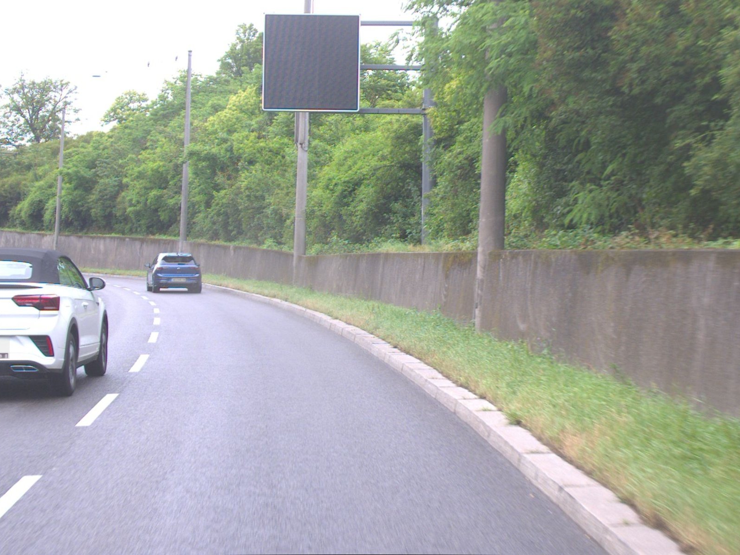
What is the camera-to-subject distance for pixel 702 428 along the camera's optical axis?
9.92 metres

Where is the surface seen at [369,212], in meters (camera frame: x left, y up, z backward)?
(0.01, 1.80, -43.97)

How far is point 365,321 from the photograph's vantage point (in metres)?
29.0

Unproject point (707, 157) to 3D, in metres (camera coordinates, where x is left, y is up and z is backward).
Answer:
(-3.11, 1.10, -14.62)

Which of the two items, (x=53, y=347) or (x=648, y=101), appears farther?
(x=648, y=101)

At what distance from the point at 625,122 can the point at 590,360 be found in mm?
2595

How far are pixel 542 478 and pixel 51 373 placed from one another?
6.03 meters

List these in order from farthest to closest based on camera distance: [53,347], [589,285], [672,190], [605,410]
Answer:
[672,190] → [589,285] → [53,347] → [605,410]

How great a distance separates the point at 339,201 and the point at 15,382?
1302 inches

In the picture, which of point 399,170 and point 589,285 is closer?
point 589,285

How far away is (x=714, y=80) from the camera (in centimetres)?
1539

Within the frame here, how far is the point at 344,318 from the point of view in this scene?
102ft

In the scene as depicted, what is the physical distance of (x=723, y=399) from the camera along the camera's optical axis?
11.7m

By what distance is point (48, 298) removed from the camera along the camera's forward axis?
15066 millimetres

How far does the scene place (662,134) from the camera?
59.8ft

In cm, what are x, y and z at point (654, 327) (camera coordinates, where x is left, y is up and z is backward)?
(-251, -44, -1400)

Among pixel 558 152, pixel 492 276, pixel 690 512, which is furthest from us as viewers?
pixel 558 152

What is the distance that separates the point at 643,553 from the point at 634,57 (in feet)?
32.8

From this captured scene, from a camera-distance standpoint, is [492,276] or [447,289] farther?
[447,289]

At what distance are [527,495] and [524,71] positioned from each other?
520 inches

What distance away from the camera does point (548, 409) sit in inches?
499

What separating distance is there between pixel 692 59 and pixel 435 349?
5.84 meters

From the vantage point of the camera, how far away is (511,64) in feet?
69.1
